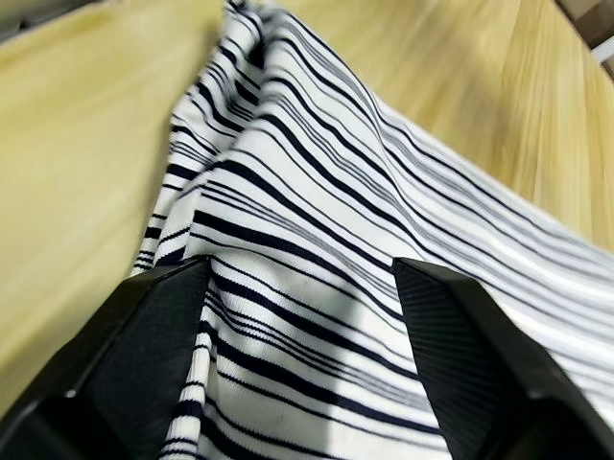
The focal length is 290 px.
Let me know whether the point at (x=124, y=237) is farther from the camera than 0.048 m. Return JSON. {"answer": true}
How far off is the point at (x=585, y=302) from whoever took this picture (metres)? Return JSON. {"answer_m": 0.192}
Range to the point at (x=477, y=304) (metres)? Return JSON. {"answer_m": 0.063}
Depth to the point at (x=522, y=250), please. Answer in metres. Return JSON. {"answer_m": 0.186}
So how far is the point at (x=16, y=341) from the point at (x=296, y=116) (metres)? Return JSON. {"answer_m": 0.117}
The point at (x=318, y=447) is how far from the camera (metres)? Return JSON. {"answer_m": 0.093}
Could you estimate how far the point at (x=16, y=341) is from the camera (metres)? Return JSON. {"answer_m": 0.076}
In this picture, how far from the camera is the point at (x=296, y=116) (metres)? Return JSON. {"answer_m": 0.122}
